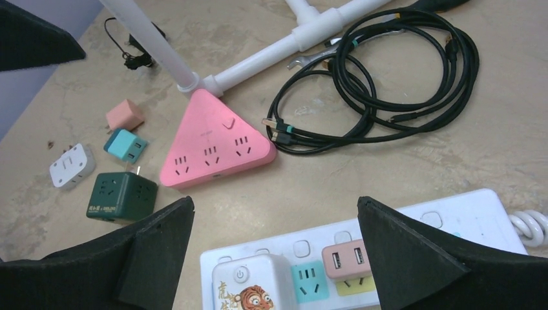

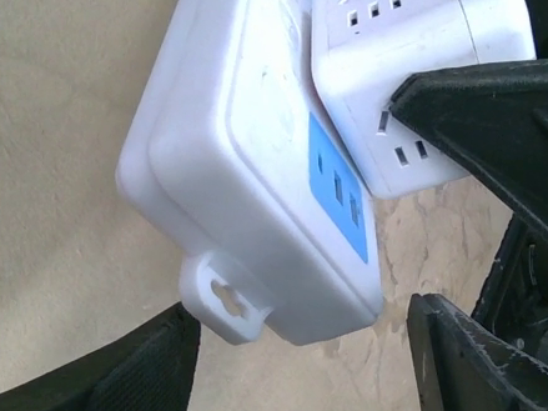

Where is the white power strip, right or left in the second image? right
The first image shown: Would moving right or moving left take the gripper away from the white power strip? left
